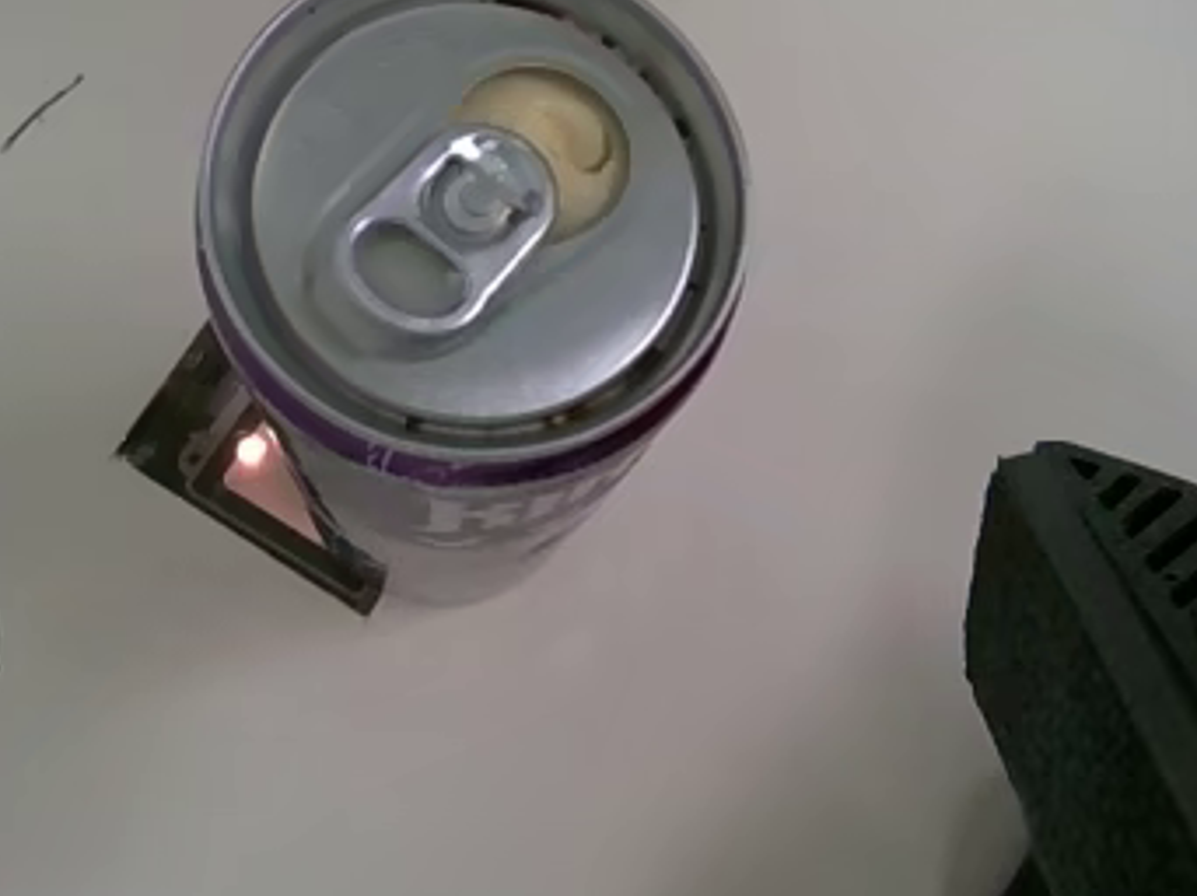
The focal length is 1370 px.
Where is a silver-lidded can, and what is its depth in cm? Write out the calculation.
Pixel: (470, 225)
Opposite edges: (255, 395), (708, 78)
Apparent size = sqrt((708 - 255)^2 + (395 - 78)^2) = 553 px
True size ≈ 5.7 cm
Distance from the camera = focal length * true size / apparent size = 1370 * 5.7 / 553 = 14.1 cm
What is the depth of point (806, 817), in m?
0.274
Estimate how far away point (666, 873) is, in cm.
26.8
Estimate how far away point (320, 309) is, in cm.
13.3
